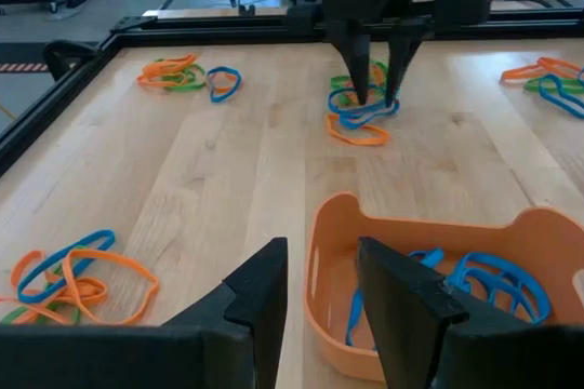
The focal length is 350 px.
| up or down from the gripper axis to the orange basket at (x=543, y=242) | down |
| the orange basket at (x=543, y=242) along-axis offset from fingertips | 94 mm |
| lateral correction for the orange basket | right |
